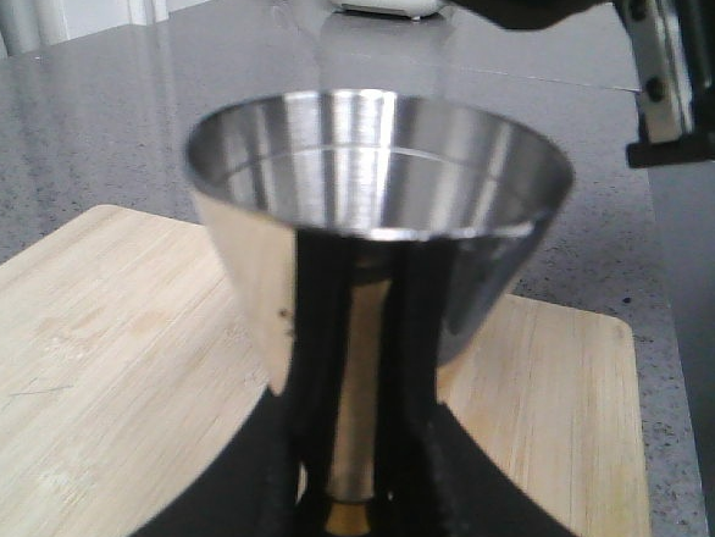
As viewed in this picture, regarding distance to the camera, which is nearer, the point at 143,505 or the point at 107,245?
the point at 143,505

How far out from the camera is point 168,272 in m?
0.280

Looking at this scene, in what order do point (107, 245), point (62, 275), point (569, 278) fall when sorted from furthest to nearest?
point (569, 278)
point (107, 245)
point (62, 275)

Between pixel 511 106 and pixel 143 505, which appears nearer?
pixel 143 505

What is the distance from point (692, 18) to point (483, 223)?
0.051 metres

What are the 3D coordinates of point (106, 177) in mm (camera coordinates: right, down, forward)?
(-167, -61, 401)

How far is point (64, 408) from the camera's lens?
0.210 metres

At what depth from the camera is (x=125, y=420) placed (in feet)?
0.679

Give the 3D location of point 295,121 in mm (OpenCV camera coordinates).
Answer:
(-12, -29, 119)

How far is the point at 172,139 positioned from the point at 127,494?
33.3 centimetres

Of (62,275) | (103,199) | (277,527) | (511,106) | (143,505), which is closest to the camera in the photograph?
(277,527)

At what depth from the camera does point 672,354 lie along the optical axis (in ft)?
0.916

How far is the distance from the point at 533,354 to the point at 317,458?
0.180 m

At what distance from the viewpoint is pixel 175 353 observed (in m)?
0.235

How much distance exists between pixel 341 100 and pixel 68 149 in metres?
0.379

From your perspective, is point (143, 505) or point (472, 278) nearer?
point (472, 278)

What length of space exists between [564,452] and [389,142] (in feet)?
0.443

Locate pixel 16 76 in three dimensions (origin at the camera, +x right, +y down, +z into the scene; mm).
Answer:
(-326, -184, 572)

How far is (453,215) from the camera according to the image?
12.3 centimetres

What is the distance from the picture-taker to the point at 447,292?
0.229 ft

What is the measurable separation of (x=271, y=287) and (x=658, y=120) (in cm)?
8.4

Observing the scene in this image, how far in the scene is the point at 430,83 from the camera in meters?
0.623

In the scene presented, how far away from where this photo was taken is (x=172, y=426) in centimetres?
20.6
